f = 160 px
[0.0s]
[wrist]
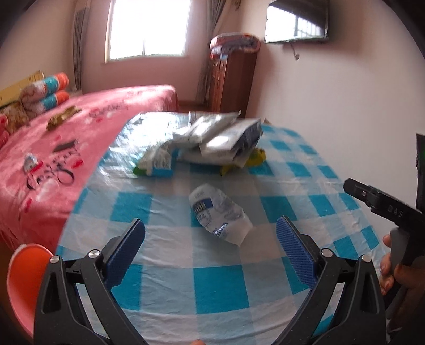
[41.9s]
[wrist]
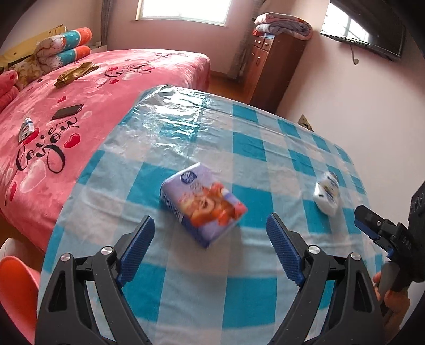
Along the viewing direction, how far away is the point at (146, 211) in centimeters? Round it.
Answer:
Roughly 15 cm.
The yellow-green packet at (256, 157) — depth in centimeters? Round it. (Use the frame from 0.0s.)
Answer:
Roughly 26 cm.
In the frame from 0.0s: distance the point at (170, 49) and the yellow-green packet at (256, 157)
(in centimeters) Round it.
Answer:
Roughly 278 cm.
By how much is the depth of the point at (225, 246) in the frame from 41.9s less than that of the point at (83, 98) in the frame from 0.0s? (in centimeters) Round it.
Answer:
110 cm.
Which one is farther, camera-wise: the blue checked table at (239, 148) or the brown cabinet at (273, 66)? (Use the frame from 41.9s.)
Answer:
The brown cabinet.
